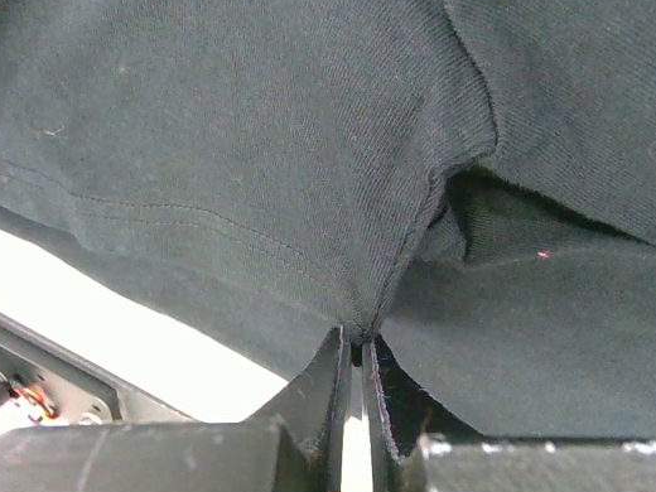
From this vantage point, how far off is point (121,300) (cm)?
Roughly 23.4 cm from the viewpoint.
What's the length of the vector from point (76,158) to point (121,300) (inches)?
About 3.4 in.
